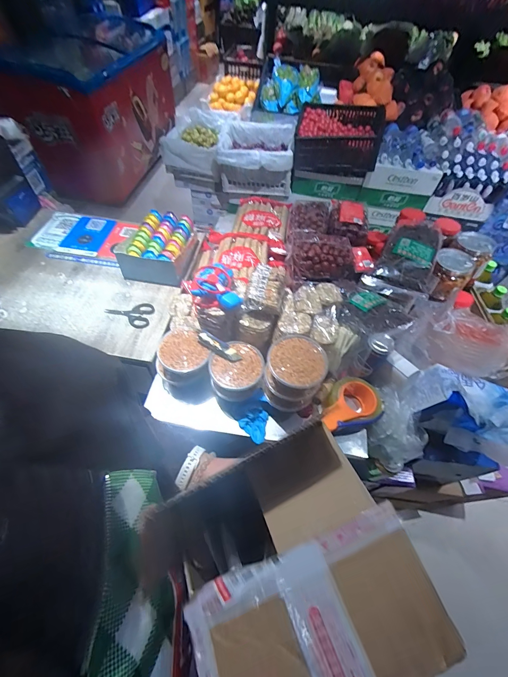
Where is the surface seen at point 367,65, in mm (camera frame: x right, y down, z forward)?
(620, -1484, 1641)

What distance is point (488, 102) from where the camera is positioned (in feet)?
5.35

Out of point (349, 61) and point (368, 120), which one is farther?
point (349, 61)

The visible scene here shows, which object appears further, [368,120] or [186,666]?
[368,120]

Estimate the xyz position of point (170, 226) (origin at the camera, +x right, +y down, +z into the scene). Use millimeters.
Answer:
(-243, -325, 875)

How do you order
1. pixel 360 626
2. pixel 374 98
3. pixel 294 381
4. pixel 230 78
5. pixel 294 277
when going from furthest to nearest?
pixel 230 78 > pixel 374 98 > pixel 294 277 > pixel 294 381 > pixel 360 626

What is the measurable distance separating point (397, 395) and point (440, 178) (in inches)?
59.23

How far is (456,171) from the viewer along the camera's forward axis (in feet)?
5.17

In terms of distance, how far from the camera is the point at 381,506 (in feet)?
0.84

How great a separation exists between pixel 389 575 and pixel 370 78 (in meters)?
2.14

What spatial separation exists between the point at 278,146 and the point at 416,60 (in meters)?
0.98

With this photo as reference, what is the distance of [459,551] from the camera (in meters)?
1.28

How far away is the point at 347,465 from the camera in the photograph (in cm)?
32.1

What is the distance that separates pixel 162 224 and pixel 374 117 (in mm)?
1426

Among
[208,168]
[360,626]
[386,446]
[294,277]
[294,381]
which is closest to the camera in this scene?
[360,626]

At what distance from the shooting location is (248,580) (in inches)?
9.47

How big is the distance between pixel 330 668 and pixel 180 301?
67.4 centimetres

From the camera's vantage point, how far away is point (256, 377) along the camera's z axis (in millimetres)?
615

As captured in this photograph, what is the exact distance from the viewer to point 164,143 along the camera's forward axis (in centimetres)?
180.1

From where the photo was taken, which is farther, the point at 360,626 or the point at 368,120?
the point at 368,120

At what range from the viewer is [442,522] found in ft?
4.24

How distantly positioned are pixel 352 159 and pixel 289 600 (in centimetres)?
181.1

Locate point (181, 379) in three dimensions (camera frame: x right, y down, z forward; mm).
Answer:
(-163, 92, 681)
